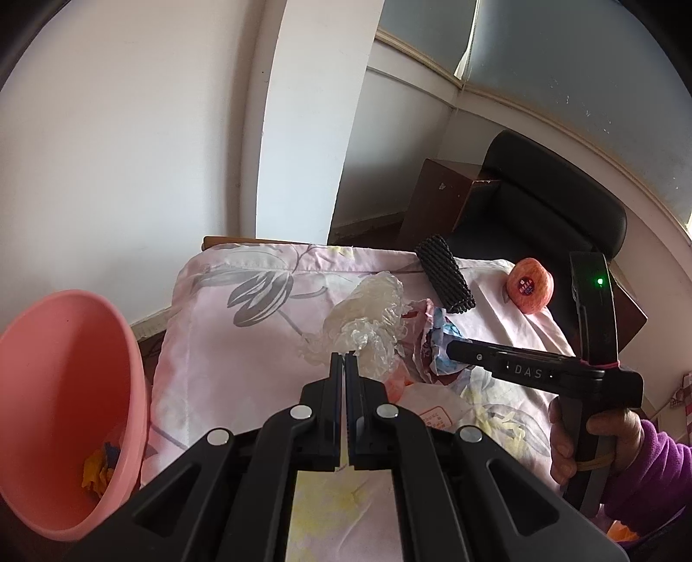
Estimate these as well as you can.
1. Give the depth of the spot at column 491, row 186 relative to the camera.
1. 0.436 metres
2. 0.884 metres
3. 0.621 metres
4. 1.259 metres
2.
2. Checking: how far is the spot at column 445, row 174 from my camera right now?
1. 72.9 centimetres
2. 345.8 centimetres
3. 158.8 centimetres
1.
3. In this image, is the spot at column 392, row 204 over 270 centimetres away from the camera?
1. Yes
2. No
2.
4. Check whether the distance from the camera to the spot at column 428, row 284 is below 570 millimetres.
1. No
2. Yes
2.
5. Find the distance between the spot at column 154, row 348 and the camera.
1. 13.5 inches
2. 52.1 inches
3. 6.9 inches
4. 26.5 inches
4.
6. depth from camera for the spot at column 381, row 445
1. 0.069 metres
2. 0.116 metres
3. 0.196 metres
1.
